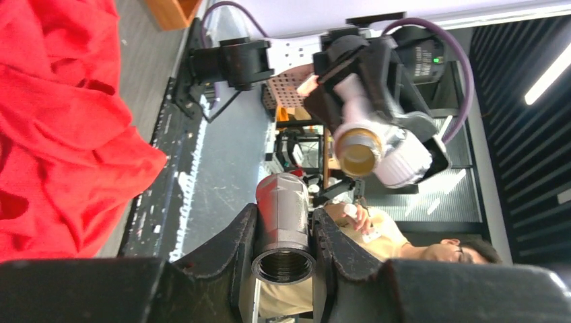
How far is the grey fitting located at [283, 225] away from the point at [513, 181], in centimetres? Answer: 412.4 centimetres
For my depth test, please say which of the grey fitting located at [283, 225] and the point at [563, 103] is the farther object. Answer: the point at [563, 103]
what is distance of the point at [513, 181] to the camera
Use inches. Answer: 129.9 inches
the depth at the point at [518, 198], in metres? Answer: 3.208 metres
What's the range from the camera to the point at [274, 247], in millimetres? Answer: 110 millimetres
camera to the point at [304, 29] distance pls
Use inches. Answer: 31.6 inches
